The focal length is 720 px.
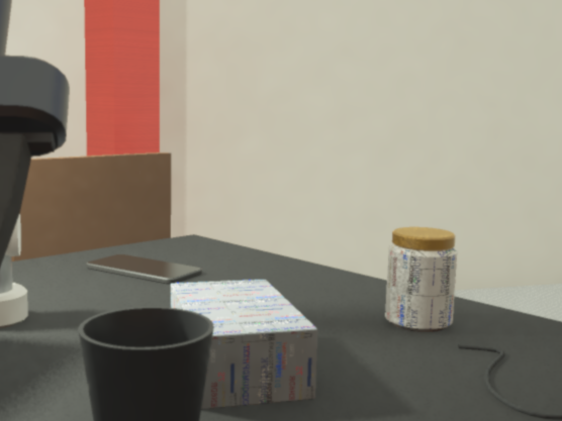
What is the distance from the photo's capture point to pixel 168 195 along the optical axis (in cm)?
135.8

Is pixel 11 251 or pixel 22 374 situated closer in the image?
pixel 22 374

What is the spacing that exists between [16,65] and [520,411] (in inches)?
18.40

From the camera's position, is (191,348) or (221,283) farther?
(221,283)

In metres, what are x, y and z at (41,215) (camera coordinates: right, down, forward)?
(-0.393, 0.008, 1.175)

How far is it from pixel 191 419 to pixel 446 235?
1.355ft

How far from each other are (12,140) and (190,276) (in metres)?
0.630

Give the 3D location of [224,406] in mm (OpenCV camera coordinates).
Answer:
(-46, 160, 585)

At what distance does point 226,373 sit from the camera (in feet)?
1.905

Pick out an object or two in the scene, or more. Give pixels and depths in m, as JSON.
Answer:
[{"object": "cup", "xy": [147, 381], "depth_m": 0.442}, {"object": "box", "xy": [252, 343], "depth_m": 0.583}, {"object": "jar", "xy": [420, 279], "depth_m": 0.778}, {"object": "phone", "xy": [145, 269], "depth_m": 1.004}]

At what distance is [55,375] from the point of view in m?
0.640

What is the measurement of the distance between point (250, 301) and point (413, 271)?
0.670 ft

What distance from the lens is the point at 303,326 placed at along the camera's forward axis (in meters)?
0.602

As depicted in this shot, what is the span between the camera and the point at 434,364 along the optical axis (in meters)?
0.695

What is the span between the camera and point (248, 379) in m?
0.587

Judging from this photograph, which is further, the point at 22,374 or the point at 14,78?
the point at 22,374

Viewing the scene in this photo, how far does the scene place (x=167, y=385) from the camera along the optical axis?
0.447 metres

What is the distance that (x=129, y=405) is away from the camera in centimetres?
44.6
